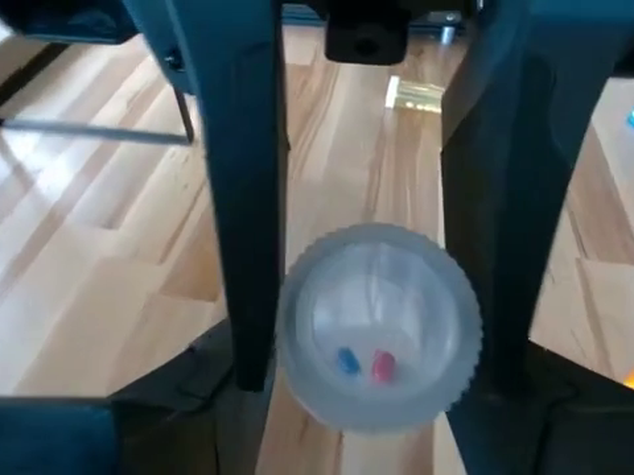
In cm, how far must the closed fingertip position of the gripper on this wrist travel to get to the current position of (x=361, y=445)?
12.9

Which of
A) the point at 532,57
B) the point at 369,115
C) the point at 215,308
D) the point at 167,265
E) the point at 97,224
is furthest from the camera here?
the point at 369,115

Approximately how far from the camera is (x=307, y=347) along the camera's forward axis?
7.7cm

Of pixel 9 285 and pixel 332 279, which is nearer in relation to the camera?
pixel 332 279

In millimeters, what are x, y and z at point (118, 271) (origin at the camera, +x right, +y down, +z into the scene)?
(-130, 22, 279)

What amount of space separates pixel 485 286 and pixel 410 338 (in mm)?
16

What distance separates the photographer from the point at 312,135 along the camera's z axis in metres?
0.366

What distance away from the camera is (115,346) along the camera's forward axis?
245 mm

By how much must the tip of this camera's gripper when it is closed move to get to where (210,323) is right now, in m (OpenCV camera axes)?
(-0.074, 0.031, 0.143)

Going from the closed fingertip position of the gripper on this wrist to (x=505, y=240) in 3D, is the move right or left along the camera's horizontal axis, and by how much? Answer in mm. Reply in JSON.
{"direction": "right", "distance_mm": 19}

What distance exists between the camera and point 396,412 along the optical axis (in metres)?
0.071

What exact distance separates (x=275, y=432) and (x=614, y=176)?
1.017 ft

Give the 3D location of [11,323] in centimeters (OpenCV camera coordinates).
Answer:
(-18.4, 5.2, 25.6)

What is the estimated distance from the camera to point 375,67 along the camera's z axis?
436 millimetres

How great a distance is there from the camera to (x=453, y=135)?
0.309 ft

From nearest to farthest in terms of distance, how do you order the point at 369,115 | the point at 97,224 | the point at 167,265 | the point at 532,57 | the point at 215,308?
the point at 532,57 → the point at 215,308 → the point at 167,265 → the point at 97,224 → the point at 369,115

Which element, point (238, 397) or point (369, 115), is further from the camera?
point (369, 115)

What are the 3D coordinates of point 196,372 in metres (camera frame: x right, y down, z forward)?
(-0.018, 0.021, 0.065)

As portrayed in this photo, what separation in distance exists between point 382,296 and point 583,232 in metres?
0.276

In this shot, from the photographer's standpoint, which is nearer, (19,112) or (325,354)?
(325,354)

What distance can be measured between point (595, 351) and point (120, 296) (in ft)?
0.921

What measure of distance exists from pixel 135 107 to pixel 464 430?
40.5 cm

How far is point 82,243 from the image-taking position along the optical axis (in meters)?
0.295

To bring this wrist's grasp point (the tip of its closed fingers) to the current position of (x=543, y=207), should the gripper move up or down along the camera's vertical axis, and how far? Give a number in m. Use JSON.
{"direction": "up", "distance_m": 0.024}

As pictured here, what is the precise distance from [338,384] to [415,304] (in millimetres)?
19

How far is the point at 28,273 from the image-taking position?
0.279m

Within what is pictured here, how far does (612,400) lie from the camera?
2.29 inches
